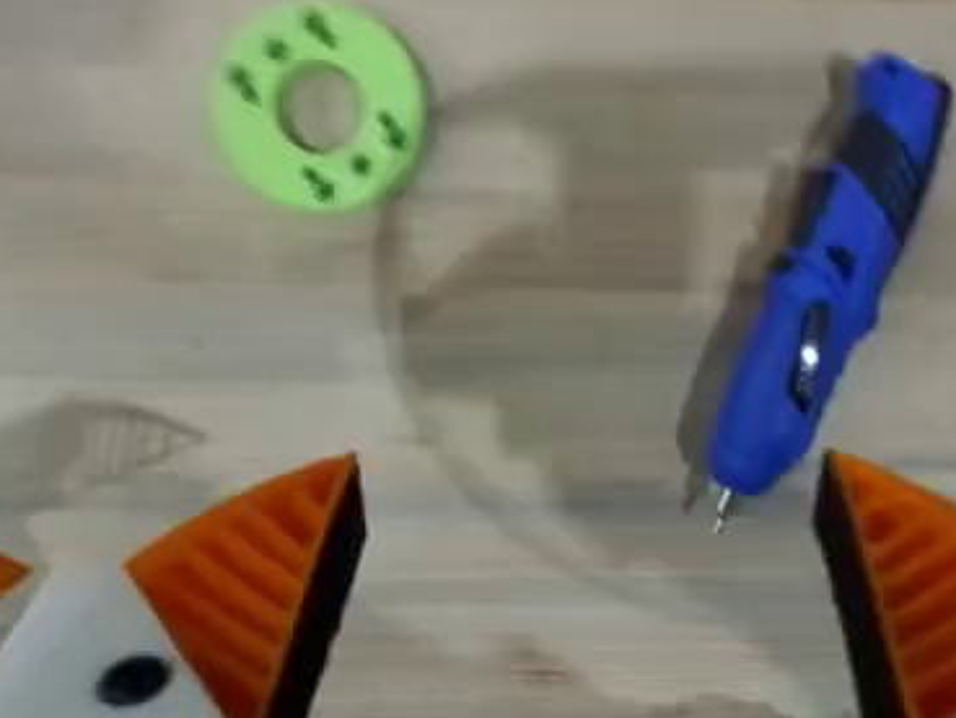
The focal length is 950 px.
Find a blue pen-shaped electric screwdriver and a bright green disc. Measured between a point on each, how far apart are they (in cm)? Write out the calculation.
Blue pen-shaped electric screwdriver: pixel (858, 200), depth ≈ 40.9 cm
Bright green disc: pixel (307, 37), depth ≈ 39.3 cm
Gap across the image ≈ 24.2 cm
Depth gap = 40.9 - 39.3 = 1.6 cm
Total distance = sqrt(gap across the image^2 + depth gap^2) = sqrt(24.2^2 + 1.6^2) = 24.3 cm
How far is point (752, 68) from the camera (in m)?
0.428
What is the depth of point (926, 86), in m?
0.401
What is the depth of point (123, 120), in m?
0.414
